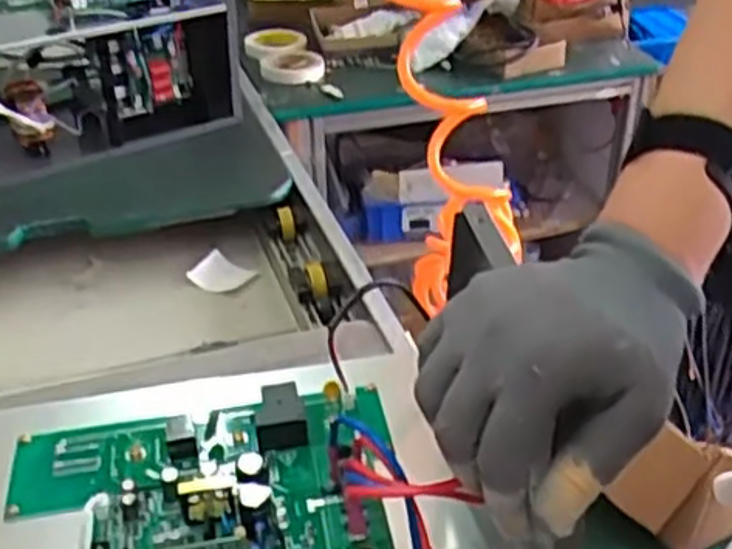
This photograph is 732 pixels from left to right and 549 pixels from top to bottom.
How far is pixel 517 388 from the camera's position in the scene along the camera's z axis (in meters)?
0.353

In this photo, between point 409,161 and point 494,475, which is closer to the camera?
point 494,475

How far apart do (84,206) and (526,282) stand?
0.888m

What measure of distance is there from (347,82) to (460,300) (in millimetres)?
1251

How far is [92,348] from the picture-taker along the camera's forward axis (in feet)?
3.394

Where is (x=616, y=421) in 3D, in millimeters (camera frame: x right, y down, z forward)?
(102, 60, 359)

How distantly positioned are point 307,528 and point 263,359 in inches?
18.81

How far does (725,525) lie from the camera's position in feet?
5.104

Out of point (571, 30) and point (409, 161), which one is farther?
point (409, 161)

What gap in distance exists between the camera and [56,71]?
1243mm

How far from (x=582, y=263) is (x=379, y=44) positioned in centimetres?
137.9

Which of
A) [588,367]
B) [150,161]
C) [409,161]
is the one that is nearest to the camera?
[588,367]

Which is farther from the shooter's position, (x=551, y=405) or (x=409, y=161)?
(x=409, y=161)

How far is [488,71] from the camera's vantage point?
159.3 centimetres

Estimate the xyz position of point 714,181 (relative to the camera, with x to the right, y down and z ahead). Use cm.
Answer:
(15.8, -4.2, 39.3)

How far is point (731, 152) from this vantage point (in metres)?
0.395

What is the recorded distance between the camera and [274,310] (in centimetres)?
107.9

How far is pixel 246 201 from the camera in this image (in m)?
1.189

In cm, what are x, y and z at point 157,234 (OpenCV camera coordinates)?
(-27.5, -5.4, 120.0)

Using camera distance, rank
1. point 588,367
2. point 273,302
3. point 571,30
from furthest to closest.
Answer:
point 571,30
point 273,302
point 588,367

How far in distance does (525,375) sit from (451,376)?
0.044 metres

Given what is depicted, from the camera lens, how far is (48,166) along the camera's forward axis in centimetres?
126.7

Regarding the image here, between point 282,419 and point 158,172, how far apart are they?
32.60 inches
